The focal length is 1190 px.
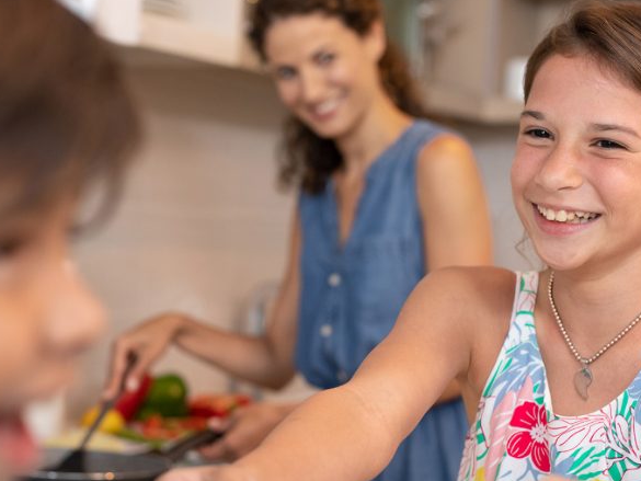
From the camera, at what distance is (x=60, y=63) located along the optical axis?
429mm

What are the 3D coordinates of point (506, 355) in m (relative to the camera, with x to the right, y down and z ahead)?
(0.20, 0.12, 1.30)

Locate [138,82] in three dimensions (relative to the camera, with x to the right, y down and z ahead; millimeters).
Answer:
(-387, -336, 2523)

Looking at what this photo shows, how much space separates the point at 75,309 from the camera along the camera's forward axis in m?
0.44

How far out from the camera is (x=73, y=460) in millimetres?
1607

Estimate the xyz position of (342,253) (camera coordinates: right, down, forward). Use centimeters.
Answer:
(4, 2, 206)

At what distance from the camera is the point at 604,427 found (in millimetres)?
1222

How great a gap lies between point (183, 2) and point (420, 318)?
40.9 inches

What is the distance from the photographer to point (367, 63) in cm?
206

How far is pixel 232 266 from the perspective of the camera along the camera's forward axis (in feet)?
9.67

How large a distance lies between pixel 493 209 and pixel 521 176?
6.65 ft

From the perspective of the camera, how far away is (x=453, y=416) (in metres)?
1.94

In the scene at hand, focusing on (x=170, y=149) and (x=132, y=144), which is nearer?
(x=132, y=144)

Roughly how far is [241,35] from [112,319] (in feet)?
2.55

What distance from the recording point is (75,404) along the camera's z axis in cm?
251

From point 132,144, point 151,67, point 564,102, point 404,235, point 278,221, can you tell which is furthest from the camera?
point 278,221

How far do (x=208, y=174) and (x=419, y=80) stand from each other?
1.89 ft

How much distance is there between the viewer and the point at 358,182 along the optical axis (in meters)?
2.09

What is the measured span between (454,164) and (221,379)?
45.2 inches

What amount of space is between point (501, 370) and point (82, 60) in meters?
0.92

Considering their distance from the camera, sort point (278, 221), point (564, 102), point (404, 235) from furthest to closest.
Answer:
point (278, 221) → point (404, 235) → point (564, 102)

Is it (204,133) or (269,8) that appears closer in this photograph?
(269,8)

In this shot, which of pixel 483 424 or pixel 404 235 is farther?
pixel 404 235
